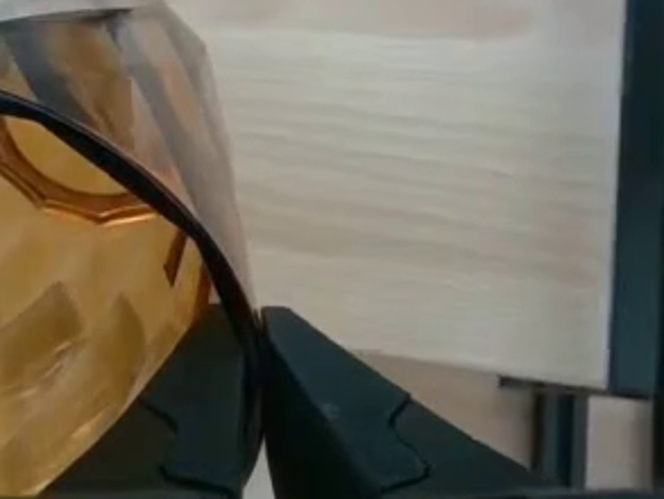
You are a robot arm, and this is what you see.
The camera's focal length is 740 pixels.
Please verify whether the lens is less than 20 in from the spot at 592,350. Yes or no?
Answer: yes
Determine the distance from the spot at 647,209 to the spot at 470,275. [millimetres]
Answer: 56 mm
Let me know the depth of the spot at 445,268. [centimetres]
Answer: 26.4 cm
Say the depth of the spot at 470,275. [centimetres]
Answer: 26.4 cm
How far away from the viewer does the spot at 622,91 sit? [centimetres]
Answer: 27.2 cm
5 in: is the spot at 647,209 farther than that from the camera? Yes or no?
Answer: yes
